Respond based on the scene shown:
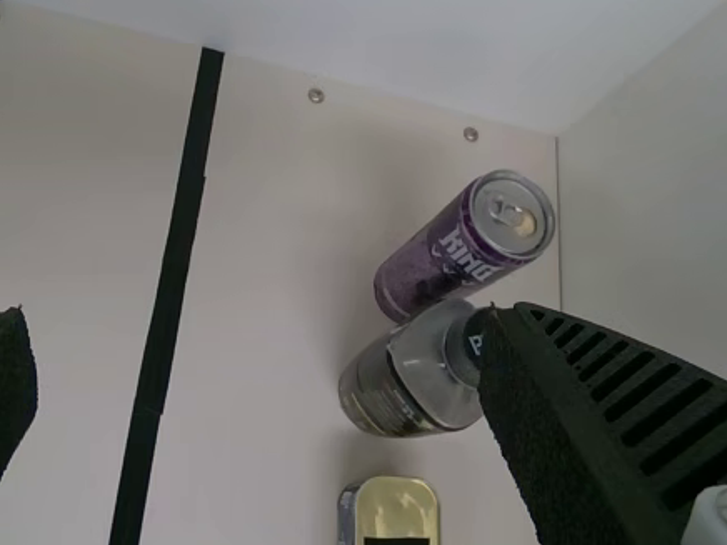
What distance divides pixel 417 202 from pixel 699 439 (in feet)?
1.545

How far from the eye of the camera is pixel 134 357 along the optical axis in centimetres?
42.7

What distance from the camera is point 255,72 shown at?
1.737ft

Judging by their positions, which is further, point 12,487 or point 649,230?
point 649,230

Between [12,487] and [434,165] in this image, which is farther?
[434,165]

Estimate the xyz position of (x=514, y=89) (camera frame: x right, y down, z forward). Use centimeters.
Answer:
(12.4, -15.2, 55.6)

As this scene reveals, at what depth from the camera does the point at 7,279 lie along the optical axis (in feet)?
1.362

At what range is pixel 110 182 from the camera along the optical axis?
46.0cm

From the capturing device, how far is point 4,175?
436mm

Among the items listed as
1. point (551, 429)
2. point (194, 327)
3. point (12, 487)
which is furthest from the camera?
point (194, 327)

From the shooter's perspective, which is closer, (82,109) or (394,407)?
(394,407)

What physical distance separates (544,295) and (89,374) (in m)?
0.359

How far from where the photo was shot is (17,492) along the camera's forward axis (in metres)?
0.378

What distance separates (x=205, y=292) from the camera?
458 millimetres

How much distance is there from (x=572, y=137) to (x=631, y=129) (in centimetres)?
7.3

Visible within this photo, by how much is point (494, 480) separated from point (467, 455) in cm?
2.7

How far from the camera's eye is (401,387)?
365 millimetres

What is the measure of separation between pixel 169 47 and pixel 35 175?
15.1 cm

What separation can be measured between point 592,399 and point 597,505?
1.7 cm

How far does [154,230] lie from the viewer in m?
0.460

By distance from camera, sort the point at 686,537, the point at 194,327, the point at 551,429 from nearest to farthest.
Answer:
the point at 686,537
the point at 551,429
the point at 194,327

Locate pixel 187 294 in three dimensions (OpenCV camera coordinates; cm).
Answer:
(-12.4, 1.5, 45.3)

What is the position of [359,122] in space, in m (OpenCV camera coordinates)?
(-0.004, -0.124, 0.547)
